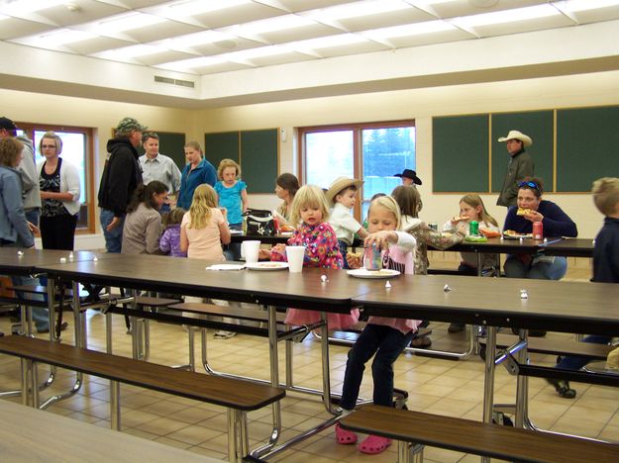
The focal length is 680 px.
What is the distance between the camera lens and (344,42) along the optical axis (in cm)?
830

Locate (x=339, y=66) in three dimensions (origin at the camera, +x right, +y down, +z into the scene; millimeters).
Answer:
(395, -2194, 9109)

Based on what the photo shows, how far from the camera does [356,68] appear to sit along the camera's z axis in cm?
898

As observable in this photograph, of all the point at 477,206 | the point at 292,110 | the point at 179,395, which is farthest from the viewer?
the point at 292,110

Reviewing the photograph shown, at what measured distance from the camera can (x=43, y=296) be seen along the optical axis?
5770 millimetres

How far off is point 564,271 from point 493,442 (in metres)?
3.44

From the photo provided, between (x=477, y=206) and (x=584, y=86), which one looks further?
(x=584, y=86)

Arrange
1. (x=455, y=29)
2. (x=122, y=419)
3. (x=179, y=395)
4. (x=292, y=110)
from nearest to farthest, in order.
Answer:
(x=179, y=395) → (x=122, y=419) → (x=455, y=29) → (x=292, y=110)

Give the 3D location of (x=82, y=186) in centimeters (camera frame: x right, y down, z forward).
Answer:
(-356, -71, 1073)

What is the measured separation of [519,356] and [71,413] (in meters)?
2.22

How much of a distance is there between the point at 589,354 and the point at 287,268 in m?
1.38

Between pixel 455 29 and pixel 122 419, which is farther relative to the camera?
pixel 455 29

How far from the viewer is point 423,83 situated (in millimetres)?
9195

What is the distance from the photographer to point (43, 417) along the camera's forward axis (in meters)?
1.45

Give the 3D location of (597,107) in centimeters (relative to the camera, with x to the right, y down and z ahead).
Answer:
(367, -158, 873)

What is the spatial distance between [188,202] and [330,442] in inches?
157

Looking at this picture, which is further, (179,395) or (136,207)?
(136,207)

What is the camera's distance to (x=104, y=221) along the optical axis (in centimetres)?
588

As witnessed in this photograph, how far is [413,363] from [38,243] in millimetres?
7250

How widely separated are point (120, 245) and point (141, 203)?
0.65 m

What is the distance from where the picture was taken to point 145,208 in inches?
214

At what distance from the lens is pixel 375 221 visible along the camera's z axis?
3139mm

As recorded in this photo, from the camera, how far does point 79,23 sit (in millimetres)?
7332
